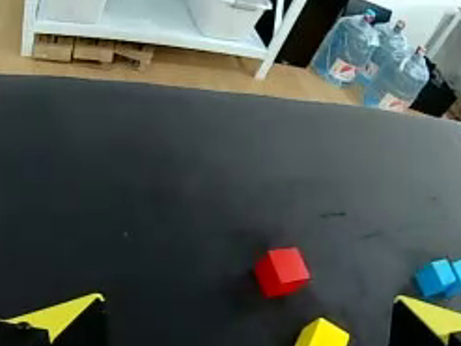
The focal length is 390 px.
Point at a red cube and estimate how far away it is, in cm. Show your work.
Pixel: (280, 272)
Edge pixels: (259, 282), (303, 260)
Size in the image = √((303 − 259)² + (282 − 260)²) = 49 px
True size ≈ 3.9 cm
Distance = focal length × true size / size in the image = 390 × 3.9 / 49 = 31.0 cm
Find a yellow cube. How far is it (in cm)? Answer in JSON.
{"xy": [323, 341], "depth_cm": 26.9}
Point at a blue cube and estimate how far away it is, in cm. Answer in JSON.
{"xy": [435, 279], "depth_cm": 37.0}
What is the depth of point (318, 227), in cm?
38.7
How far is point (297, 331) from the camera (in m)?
0.299
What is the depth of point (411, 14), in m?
2.366
